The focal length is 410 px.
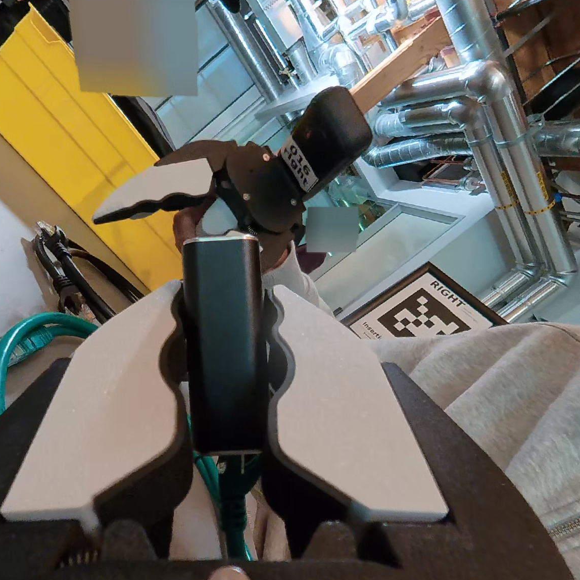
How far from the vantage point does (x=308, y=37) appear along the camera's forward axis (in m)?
4.534

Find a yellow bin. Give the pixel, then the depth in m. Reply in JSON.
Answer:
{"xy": [65, 125], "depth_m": 0.377}

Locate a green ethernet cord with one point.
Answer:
[236, 508]

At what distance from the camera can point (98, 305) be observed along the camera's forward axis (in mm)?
256

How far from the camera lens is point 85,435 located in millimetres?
69

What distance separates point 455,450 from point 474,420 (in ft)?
1.139

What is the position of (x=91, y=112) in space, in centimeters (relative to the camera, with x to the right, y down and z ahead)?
(-19.3, -16.8, 37.8)

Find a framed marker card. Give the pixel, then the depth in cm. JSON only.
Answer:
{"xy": [427, 314], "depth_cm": 104.7}

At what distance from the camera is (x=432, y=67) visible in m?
3.470

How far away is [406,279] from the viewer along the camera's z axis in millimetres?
1109

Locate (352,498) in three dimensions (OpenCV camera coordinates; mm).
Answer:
(9, 34, 64)

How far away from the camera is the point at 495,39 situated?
8.989 ft

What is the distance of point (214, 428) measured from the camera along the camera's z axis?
10.5 cm

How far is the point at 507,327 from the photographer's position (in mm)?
455

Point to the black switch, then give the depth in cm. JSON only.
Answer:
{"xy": [223, 356], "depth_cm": 10.7}
